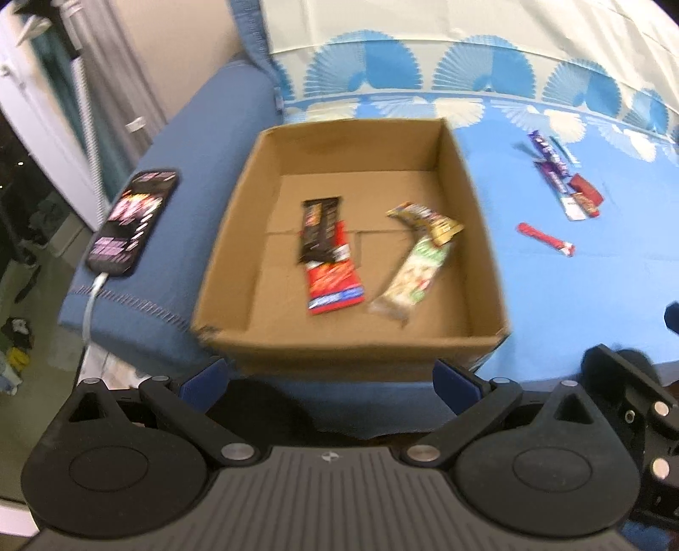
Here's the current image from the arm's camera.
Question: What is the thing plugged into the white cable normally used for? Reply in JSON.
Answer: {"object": "phone", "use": "calling, messaging and using apps"}

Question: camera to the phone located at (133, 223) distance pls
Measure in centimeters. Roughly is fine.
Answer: 31

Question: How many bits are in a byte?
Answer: Eight bits

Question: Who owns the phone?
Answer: I can't tell from the photo who owns it.

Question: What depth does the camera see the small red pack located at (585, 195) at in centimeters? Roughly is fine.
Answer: 45

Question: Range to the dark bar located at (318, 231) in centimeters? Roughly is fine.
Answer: 43

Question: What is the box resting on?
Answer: It's on a blue upholstered seat or bed, partly covered with patterned fabric.

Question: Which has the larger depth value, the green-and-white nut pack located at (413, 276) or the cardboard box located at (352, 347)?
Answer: green-and-white nut pack

